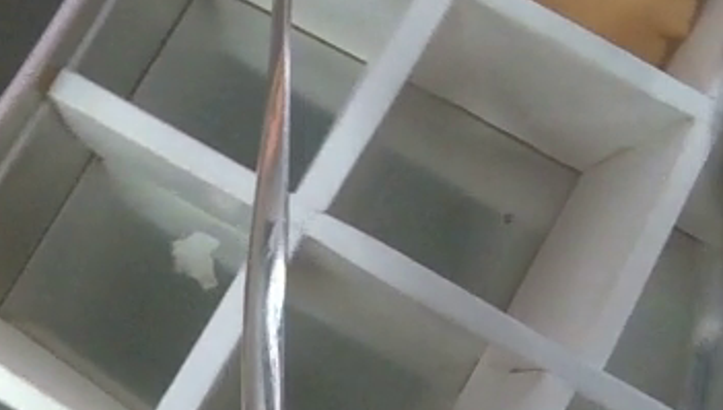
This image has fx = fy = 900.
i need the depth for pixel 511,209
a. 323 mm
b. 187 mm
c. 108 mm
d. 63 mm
b
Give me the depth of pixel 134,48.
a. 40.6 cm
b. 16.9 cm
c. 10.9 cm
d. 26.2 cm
b
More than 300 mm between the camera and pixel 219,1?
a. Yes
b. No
b
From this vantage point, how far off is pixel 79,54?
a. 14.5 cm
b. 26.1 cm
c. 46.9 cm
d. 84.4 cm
a
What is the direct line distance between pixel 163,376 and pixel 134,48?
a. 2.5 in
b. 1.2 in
a
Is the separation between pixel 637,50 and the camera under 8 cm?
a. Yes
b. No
b
